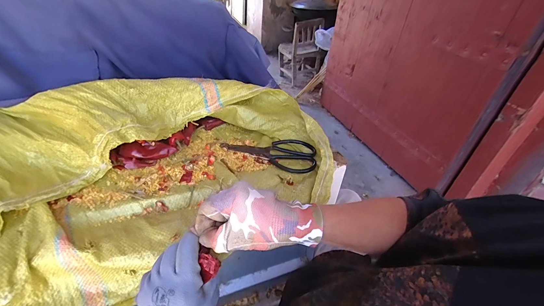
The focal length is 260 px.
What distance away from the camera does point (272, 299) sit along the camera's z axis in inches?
22.37

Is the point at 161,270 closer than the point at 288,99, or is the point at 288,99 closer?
the point at 161,270

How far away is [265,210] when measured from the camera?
267 millimetres

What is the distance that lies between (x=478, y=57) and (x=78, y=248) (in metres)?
1.27

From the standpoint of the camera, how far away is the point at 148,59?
54.2cm

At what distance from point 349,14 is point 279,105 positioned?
137.8 cm

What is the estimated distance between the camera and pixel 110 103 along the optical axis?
16.63 inches

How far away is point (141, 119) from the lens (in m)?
0.44

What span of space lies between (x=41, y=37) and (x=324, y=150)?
1.881 ft

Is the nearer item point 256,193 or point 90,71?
point 256,193

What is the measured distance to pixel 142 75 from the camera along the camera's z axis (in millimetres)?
539

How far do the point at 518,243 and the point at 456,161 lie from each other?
1.07 meters

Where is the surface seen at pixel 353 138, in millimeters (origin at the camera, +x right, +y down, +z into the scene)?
(548, -100, 1751)

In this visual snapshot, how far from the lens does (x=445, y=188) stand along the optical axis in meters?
1.16

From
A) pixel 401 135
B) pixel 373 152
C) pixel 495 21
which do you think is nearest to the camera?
pixel 495 21

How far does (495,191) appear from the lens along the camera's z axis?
1.12 metres

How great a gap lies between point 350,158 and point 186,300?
1.44 metres

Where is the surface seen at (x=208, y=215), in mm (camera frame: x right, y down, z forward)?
(-67, 66, 277)

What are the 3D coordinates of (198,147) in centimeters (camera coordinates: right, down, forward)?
(-14.8, -1.1, 52.4)

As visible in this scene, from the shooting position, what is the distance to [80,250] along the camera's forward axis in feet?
1.07

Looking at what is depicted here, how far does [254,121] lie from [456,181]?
1.04 m

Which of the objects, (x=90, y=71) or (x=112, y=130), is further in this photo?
(x=90, y=71)

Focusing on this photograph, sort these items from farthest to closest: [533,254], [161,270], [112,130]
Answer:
1. [112,130]
2. [161,270]
3. [533,254]
